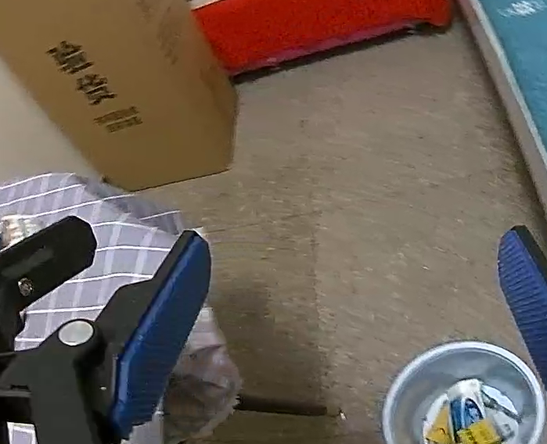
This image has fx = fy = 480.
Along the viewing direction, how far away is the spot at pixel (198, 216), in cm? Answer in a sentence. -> Looking through the camera, the spot at pixel (198, 216) is about 143.9 centimeters away.
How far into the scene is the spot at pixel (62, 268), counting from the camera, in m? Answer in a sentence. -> From the viewpoint of this photo, the spot at pixel (62, 268) is 0.146 meters away.
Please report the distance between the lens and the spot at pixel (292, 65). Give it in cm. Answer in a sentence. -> The spot at pixel (292, 65) appears at a camera distance of 163.0 centimeters.
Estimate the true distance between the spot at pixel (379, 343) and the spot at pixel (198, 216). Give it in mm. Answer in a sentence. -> The vector from the spot at pixel (379, 343) to the spot at pixel (198, 216) has a length of 670 millimeters.
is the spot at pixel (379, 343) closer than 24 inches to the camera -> no
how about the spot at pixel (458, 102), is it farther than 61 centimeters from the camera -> yes
